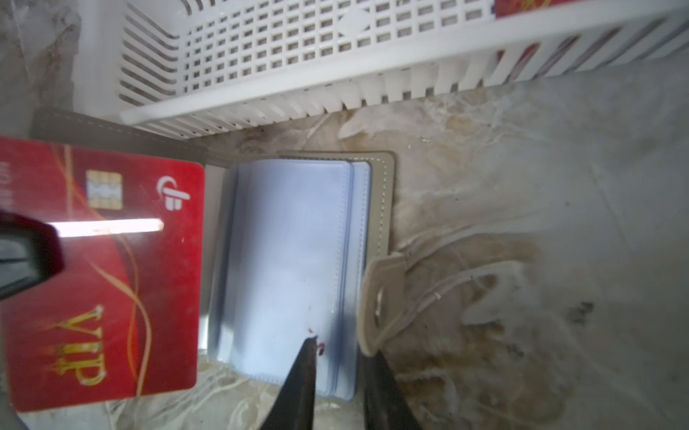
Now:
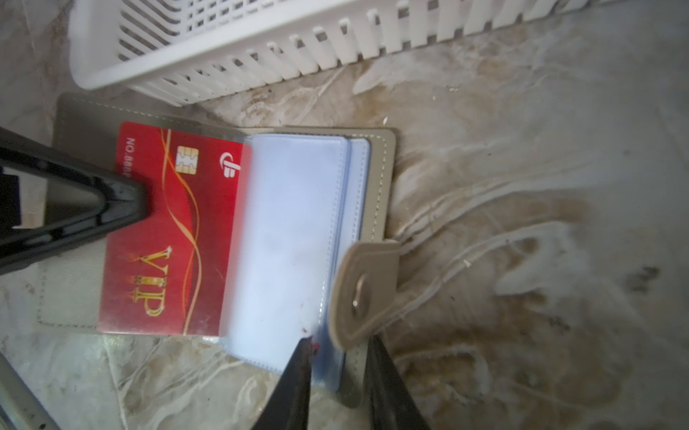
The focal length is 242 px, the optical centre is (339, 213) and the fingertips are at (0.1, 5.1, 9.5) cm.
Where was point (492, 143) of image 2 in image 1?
[459, 190]
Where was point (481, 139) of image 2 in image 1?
[449, 186]
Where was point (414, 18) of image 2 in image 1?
[389, 77]
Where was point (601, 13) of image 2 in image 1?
[546, 83]
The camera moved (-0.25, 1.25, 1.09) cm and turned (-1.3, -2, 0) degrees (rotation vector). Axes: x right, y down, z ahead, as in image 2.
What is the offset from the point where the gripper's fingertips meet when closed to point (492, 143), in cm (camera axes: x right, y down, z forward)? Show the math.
In image 1: (459, 190)
Lens distortion: small, but non-square pixels can throw off triangulation
Depth: about 8.9 cm
Right of the camera: about 5.7 cm
Down from the camera: about -2.4 cm
Offset = (right, down, depth) - fingertips = (5.7, -2.4, 8.9) - (0.1, 5.1, 9.5) = (5.6, -7.5, -0.6) cm
Between the fingers? no
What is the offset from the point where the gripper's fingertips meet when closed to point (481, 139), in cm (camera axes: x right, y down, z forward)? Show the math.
In image 1: (449, 186)
Lens distortion: small, but non-square pixels can throw off triangulation
Depth: about 9.1 cm
Right of the camera: about 5.3 cm
Down from the camera: about -2.6 cm
Offset = (right, down, depth) - fingertips = (5.3, -2.6, 9.1) - (0.1, 5.1, 9.5) = (5.2, -7.7, -0.4) cm
Between the fingers? no
